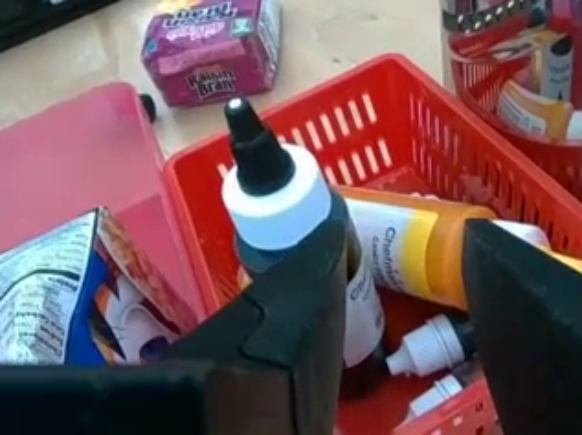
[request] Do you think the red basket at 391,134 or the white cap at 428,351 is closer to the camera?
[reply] white cap
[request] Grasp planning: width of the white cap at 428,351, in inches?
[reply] 0.6
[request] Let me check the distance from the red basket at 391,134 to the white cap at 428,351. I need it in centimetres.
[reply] 10.4
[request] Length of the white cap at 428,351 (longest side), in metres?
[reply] 0.025
